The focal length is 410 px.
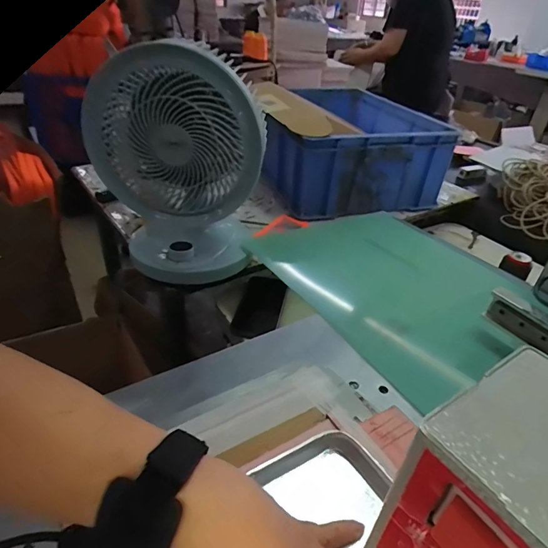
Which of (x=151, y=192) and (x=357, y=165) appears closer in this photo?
(x=151, y=192)

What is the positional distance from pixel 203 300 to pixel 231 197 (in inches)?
17.68

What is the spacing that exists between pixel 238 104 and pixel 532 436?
0.464 metres

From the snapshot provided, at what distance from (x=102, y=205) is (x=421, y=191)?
0.643 m

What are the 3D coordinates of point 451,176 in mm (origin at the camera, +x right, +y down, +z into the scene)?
(497, -273, 1142)

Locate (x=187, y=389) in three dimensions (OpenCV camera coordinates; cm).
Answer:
(-8.1, 10.9, 38.5)

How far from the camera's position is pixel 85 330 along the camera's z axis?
0.803 m

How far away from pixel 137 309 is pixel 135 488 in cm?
66.4

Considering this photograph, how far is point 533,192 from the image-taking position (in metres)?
0.891

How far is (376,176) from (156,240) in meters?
0.450

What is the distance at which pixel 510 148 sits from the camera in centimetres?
108.4

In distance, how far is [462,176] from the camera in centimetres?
113.4

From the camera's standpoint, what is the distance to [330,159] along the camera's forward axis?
74.5 cm

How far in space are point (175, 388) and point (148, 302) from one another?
72.6 centimetres

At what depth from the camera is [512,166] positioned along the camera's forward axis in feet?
3.068

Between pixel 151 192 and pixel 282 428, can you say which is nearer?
pixel 282 428

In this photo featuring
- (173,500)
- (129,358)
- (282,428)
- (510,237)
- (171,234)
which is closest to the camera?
(173,500)

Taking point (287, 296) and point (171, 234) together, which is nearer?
point (171, 234)

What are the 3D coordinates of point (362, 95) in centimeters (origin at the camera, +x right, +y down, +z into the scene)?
(23.1, -46.7, 106.9)

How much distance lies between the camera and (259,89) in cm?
91.7

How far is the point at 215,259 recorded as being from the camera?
61.5 centimetres

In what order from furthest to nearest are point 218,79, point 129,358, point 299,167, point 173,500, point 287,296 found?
point 129,358 > point 299,167 > point 287,296 > point 218,79 > point 173,500

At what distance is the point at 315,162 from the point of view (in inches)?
29.45
